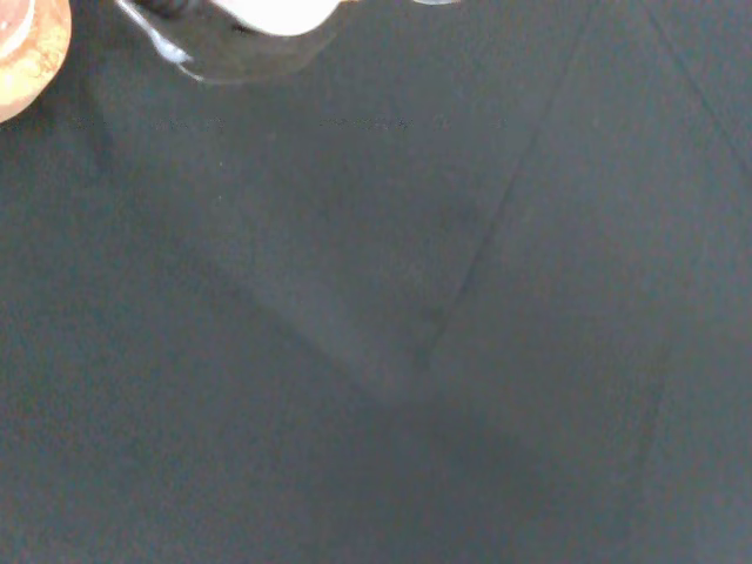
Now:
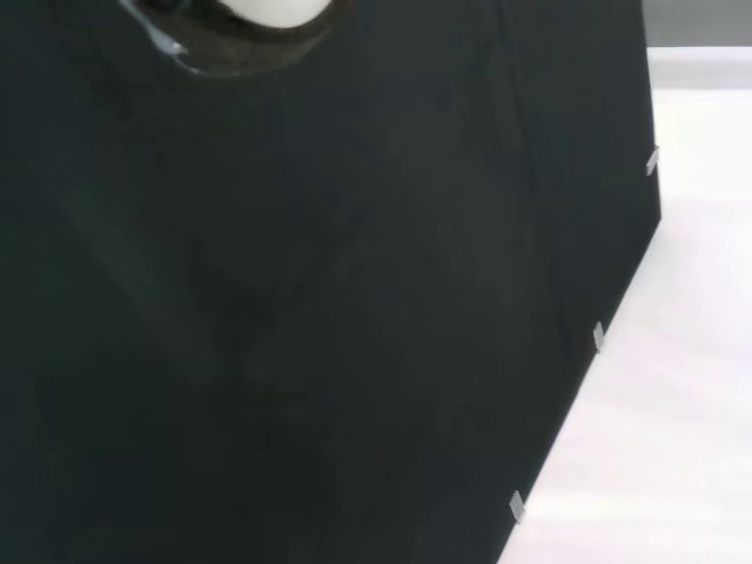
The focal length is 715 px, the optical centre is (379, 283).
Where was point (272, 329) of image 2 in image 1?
[454, 331]
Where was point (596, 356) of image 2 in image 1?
out of view
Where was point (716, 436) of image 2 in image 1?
out of view
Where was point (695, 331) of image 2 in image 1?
out of view
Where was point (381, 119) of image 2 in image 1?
[504, 85]
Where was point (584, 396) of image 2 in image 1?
out of view
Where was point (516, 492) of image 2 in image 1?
out of view
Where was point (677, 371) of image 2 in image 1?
out of view
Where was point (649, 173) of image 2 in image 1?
out of view
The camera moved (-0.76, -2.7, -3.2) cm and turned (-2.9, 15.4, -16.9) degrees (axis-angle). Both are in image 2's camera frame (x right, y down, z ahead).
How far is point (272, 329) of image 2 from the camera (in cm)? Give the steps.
Same point in image 1: (454, 331)
Lens distortion: small
Without the rotation = (454, 331) rotated by (2.9, -15.4, 16.9) degrees = (251, 287)
Disparity in y = 287 - 329 = -42 px
Pixels from centre = 287 - 283 = 4 px
Depth = (focal length × move down - pixels from centre × move ahead) / disparity = (715 × (-2.7) - 4 × (-3.2)) / (-42) = (-1930.5 - (-12.8)) / (-42) = -1917.7 / (-42) = 45.7 cm
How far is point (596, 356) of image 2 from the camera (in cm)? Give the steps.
Same point in image 1: out of view, so can't triangulate
Depth ≈ 96.0 cm
